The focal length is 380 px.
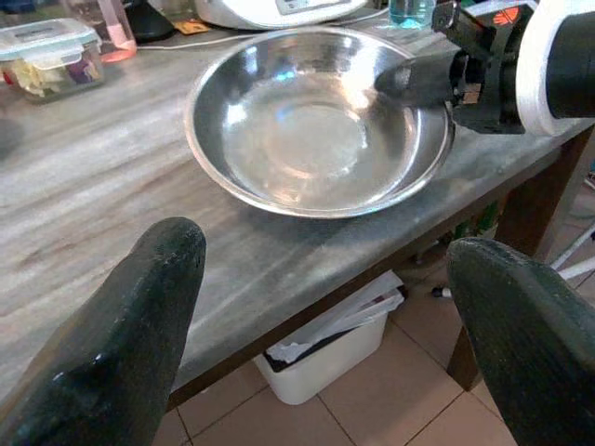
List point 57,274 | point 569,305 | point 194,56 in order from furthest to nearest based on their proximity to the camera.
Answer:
point 194,56 → point 57,274 → point 569,305

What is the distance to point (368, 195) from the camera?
236mm

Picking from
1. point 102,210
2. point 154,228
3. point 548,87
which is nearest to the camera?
point 154,228

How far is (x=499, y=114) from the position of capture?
20.3 centimetres

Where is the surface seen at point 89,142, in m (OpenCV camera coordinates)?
(-0.192, -0.075, 0.338)

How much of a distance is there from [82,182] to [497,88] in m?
0.290

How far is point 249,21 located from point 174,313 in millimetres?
539

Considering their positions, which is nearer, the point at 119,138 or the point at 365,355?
the point at 119,138

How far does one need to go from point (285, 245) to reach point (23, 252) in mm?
164

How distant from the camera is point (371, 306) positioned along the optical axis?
0.738 metres

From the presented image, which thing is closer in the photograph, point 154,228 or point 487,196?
point 154,228

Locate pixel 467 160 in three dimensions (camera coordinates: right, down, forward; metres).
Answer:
(0.120, -0.047, 0.269)

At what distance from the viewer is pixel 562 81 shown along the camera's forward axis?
0.569ft

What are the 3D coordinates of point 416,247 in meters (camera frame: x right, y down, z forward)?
(0.074, 0.015, 0.242)

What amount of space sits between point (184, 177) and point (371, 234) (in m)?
0.147

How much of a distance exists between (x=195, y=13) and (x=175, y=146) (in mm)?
447

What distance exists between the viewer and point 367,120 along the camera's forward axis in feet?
0.891

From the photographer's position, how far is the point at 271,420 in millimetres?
808

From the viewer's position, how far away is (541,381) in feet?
0.210

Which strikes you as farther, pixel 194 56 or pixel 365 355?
pixel 365 355

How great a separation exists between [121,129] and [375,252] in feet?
0.908

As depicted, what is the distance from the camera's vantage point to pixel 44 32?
431 mm

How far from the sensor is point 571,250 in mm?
1039
